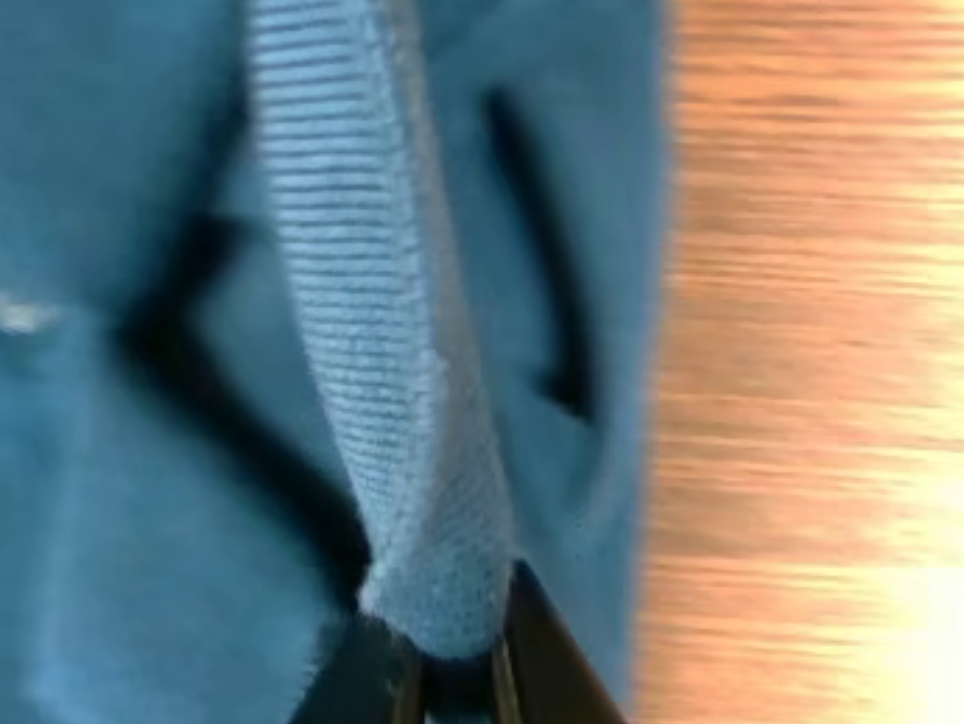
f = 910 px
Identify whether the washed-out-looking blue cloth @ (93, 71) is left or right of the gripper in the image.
left
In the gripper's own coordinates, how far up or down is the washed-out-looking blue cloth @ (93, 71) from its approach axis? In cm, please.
3.5cm up
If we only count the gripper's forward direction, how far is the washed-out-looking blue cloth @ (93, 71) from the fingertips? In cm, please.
approximately 8.9cm
